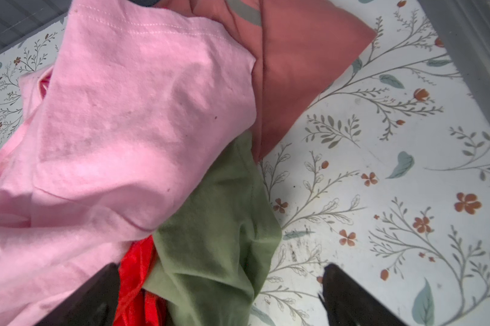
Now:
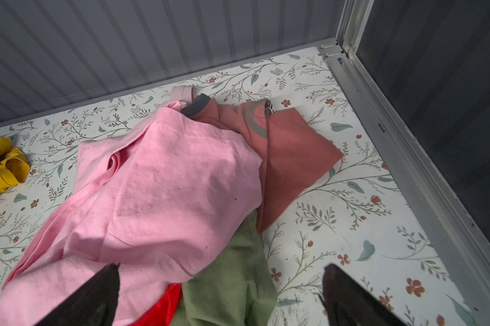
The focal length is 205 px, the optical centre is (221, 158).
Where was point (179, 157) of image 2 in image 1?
[127, 68]
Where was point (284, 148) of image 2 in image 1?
[287, 39]
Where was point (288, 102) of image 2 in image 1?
out of view
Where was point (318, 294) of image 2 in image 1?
[334, 223]
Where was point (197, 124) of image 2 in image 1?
[148, 11]
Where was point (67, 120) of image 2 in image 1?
[19, 58]
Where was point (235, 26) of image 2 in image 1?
out of view
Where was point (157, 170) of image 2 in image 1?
[94, 91]
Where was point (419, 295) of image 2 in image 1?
[472, 212]
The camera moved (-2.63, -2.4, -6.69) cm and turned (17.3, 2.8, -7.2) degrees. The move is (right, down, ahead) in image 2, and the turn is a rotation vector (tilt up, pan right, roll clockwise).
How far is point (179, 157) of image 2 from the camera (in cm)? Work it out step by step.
Match in image 1: (127, 68)
Lens distortion: small, but non-square pixels can throw off triangulation
Estimated depth: about 23.0 cm
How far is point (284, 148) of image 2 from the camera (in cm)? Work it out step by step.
Match in image 1: (287, 39)
Lens distortion: small, but non-square pixels can throw off triangulation
Estimated depth: about 29.7 cm
